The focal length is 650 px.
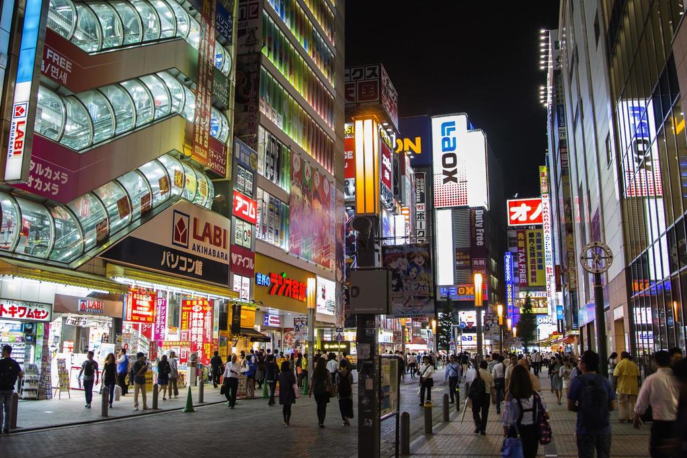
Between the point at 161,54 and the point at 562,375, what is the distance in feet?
77.9

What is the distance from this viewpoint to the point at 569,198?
194 ft

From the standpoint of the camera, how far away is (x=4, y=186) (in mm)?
21065

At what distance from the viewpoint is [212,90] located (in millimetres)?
34730

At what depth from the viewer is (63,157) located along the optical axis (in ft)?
77.3

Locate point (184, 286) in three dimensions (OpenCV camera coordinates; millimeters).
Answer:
(-7738, 2764, 31570)

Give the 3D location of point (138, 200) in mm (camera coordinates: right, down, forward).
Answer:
(-9134, -1258, 28682)

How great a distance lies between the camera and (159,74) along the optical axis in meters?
30.8

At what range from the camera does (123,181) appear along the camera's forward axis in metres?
28.0

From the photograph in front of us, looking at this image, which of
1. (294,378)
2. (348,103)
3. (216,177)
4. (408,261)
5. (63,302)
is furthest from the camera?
(348,103)

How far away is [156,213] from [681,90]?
2190 cm

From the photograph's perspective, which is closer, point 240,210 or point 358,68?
point 240,210

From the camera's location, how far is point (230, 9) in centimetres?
3807

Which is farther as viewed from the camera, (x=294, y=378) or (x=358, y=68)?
(x=358, y=68)

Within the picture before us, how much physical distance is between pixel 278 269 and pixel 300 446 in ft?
107

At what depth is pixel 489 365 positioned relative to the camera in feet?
120

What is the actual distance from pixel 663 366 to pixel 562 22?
173 feet

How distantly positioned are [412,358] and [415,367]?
5.87 m

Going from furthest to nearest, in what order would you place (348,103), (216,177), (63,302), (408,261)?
(348,103), (408,261), (216,177), (63,302)

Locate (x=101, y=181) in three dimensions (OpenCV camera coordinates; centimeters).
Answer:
(-967, -188, 2567)

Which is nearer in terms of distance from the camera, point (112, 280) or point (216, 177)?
point (112, 280)

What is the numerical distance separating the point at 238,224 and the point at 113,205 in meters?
12.8

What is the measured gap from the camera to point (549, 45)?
215 ft
